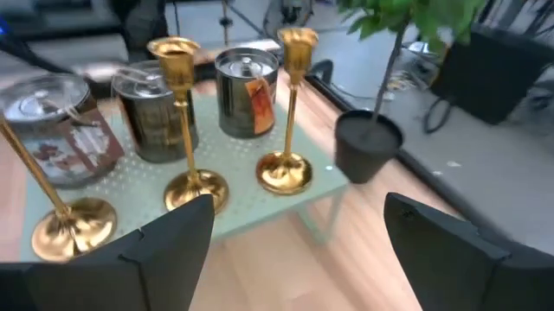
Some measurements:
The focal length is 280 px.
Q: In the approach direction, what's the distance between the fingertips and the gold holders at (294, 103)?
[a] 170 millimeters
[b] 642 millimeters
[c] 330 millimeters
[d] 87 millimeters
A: [a] 170 millimeters
